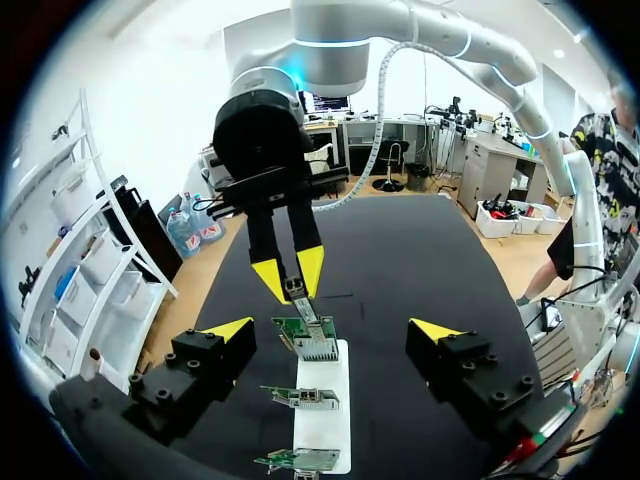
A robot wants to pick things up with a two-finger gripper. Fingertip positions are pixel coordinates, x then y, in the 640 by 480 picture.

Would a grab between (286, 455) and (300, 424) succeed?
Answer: No

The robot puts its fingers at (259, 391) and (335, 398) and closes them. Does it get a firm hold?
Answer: Yes

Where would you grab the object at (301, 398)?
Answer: [[294, 412], [296, 382]]

